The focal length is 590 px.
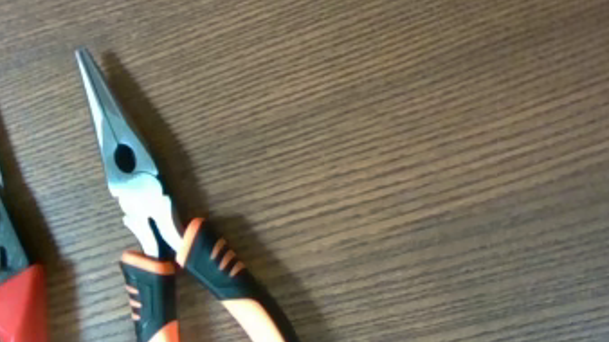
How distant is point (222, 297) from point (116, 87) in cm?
9.0

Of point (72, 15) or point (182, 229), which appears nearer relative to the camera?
point (182, 229)

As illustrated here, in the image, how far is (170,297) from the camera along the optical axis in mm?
193

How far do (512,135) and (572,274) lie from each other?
4.9 centimetres

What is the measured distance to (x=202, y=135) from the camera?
211 millimetres

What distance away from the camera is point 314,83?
0.687ft

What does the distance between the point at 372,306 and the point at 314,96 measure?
7.6 cm

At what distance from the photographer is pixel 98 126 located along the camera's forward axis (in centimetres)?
20.4

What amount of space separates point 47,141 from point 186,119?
0.06m

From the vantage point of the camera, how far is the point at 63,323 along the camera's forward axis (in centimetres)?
20.8

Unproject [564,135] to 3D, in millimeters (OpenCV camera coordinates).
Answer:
(85, -11, 200)

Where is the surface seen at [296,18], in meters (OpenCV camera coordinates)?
(-0.003, -0.055, 0.213)

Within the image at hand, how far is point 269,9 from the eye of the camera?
0.702 ft

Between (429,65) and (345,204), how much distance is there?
0.06 m

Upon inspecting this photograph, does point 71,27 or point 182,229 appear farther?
point 71,27

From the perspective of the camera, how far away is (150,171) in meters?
0.20

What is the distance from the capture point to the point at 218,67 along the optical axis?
0.21 m

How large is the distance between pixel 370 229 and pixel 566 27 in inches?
3.70

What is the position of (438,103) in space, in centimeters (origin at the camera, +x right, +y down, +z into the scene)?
(4.5, -2.3, 20.5)

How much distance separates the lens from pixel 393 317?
19.8cm

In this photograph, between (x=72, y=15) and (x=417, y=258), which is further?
(x=72, y=15)
